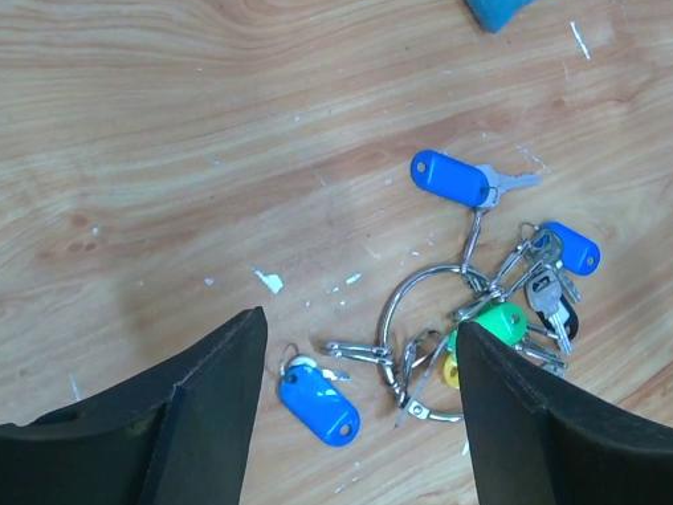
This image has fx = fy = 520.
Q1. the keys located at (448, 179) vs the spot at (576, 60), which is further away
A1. The spot at (576, 60).

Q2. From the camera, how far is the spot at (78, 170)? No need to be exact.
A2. 0.22 m.

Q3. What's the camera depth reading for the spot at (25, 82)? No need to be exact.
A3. 0.21 m.

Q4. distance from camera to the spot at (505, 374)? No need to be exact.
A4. 0.10 m.

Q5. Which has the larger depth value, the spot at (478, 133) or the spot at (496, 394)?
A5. The spot at (478, 133).

